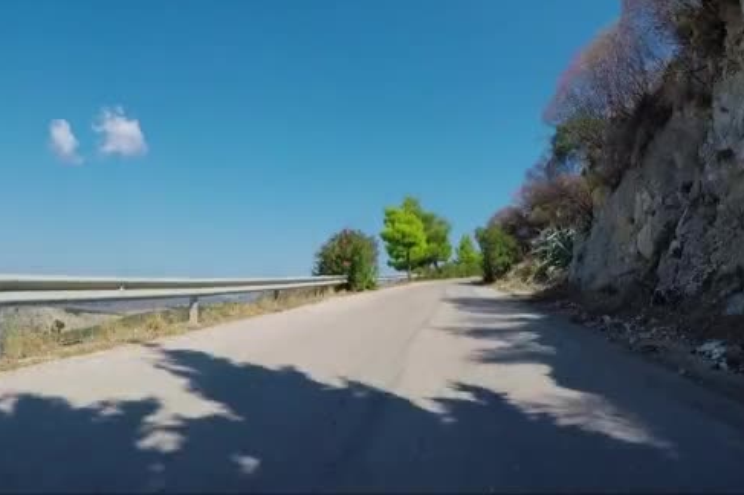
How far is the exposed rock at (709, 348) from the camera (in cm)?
816.4
